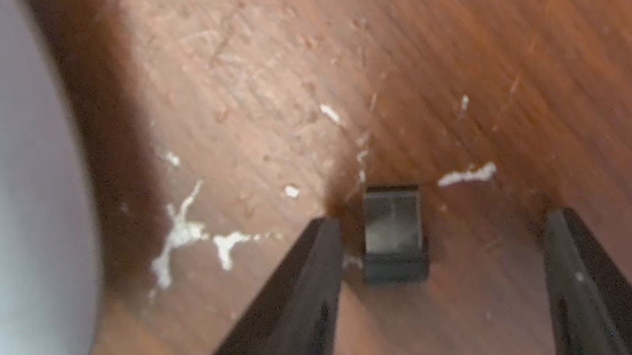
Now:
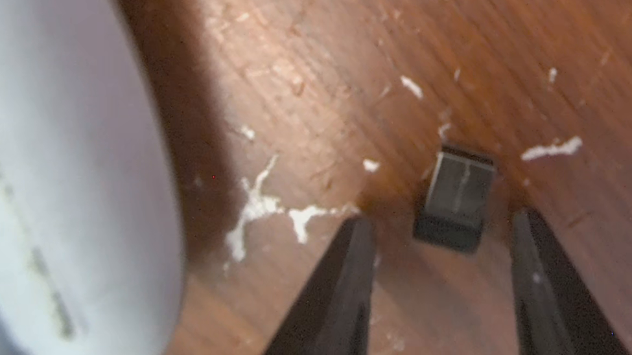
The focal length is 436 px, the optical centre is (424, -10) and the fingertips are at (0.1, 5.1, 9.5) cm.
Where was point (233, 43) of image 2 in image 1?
[158, 72]
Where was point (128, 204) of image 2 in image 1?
[40, 230]
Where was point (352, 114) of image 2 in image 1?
[274, 141]
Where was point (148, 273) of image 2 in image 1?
[60, 298]
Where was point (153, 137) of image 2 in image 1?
[72, 164]
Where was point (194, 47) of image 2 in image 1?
[121, 75]
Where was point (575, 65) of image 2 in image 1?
[486, 93]
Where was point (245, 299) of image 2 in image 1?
[172, 328]
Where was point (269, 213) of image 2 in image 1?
[194, 239]
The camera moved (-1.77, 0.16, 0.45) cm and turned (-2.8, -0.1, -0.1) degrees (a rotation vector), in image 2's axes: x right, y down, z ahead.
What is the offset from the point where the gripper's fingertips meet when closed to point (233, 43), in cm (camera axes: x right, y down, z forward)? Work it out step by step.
Same point in image 1: (158, 72)
Lens distortion: small
With the camera's turn undone = (158, 72) rotated by (2.8, 0.1, 0.1) degrees = (161, 50)
Shift in x = 161 - 233 = -72 px
Pixels from centre = 161 - 424 = -263 px
Depth = (focal length * move right - pixels from centre * move ahead) / shift = (436 * (-1.77) - (-263) * 0.45) / (-72) = (-771.72 - (-118.35)) / (-72) = -653.37 / (-72) = 9.1 cm
Right of the camera = (x - centre x) * depth / focal length = (233 - 424) * 9.1 / 436 = -4.0 cm
Down from the camera = (y - centre y) * depth / focal length = (43 - (-10)) * 9.1 / 436 = 1.1 cm
From the fingertips = (right, down, depth) - fingertips = (-4.0, 1.1, 9.1) - (0.1, 5.1, 9.5) = (-4.1, -4.0, -0.4) cm
Would closing now pinch that exact spot? no
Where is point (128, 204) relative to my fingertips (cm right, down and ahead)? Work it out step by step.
Same point in image 1: (40, 230)
Lens distortion: small
With the camera's turn undone = (40, 230) rotated by (2.8, 0.1, 0.1) degrees = (51, 202)
Shift in x = 51 - 128 = -77 px
Pixels from centre = 51 - 424 = -373 px
Depth = (focal length * move right - pixels from centre * move ahead) / shift = (436 * (-1.77) - (-373) * 0.45) / (-77) = (-771.72 - (-167.85)) / (-77) = -603.87 / (-77) = 7.8 cm
Right of the camera ≈ -5.4 cm
Down from the camera ≈ 3.6 cm
From the fingertips = (right, down, depth) - fingertips = (-5.4, 3.6, 7.8) - (0.1, 5.1, 9.5) = (-5.5, -1.5, -1.7) cm
Would closing now pinch that exact spot? no
